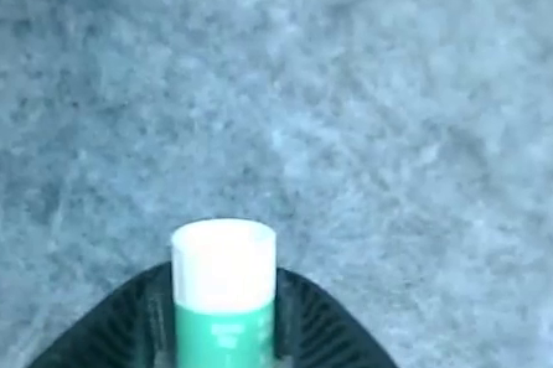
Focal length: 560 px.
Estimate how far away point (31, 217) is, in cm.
13.4
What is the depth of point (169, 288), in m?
0.119
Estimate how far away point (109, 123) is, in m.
0.131
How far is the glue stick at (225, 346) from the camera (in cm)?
11.5
